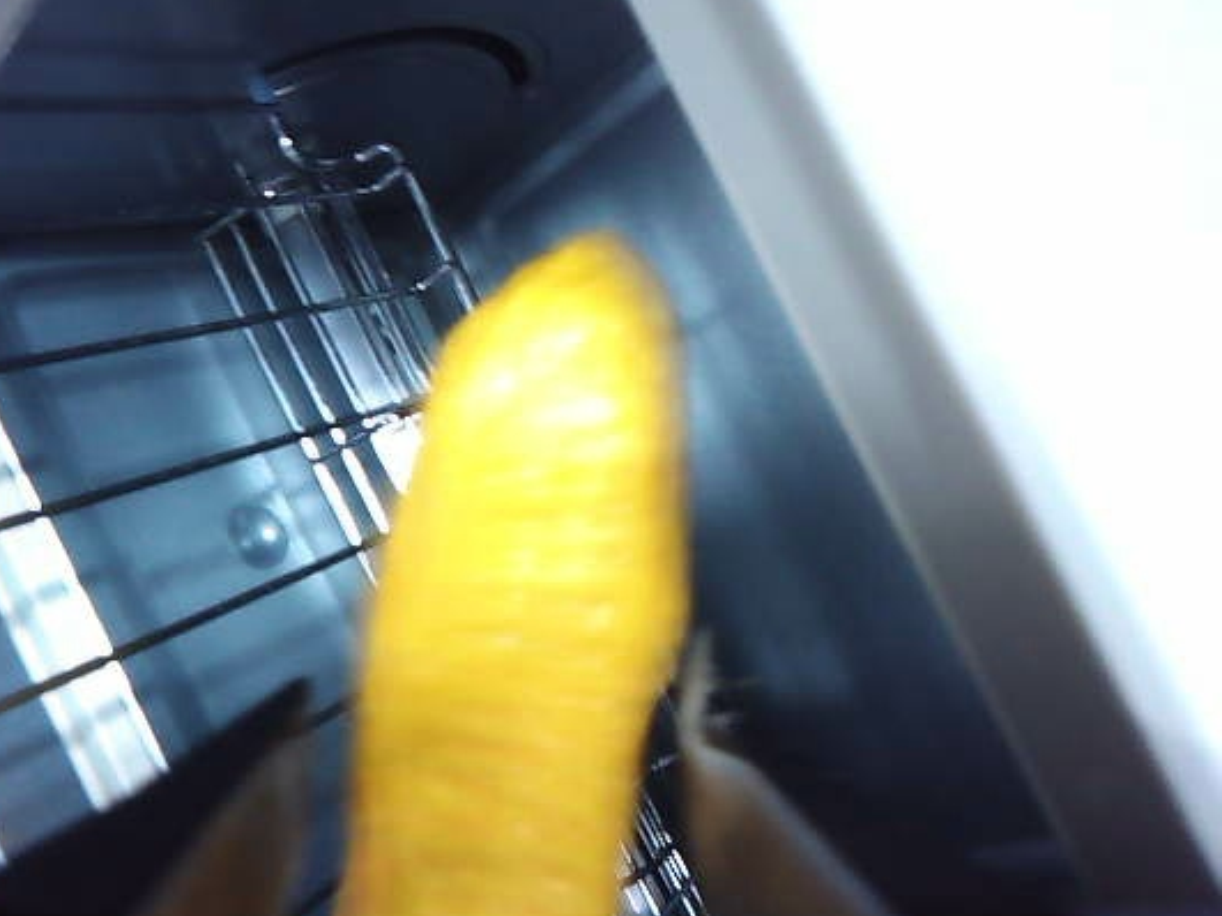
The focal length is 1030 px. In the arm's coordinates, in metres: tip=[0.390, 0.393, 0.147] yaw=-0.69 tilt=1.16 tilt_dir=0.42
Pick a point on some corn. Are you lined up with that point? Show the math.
Corn: pixel (521, 719)
Going straight down, the gripper lands at: (503, 705)
Offset right in the image ≈ -0.010 m
Offset up in the image ≈ -0.008 m
Image right, in the arm's axes = (cos(yaw), sin(yaw)) = (cos(-0.69), sin(-0.69)) = (0.771, -0.637)
Image up, in the arm's axes = (-sin(yaw), cos(yaw)) = (0.637, 0.771)
Move = offset right × image right + offset up × image up = -0.010 × (0.771, -0.637) + (-0.008) × (0.637, 0.771) = (-0.013, 0.000) m
Goal = tip + move = (0.390, 0.393) + (-0.013, 0.000) = (0.377, 0.393) m
Distance to move = √((-0.013)² + 0.000²) = 0.013 m
Lined up (within 0.02 m)? 0.013 < 0.02, so yes
